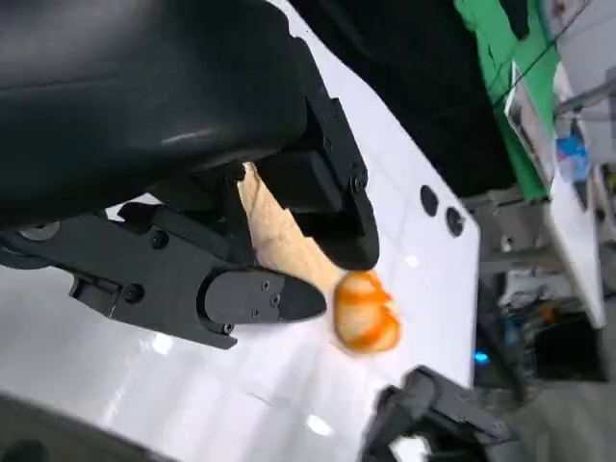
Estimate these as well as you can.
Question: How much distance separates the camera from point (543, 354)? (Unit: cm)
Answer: I'd estimate 188.2 centimeters.

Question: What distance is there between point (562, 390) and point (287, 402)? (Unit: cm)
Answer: ~223.7 centimeters

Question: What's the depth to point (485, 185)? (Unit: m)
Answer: 0.953 meters.

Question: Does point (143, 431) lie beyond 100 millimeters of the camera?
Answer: yes

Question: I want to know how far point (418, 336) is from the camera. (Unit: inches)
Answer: Somewhere near 21.0 inches.

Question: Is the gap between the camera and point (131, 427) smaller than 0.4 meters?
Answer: yes

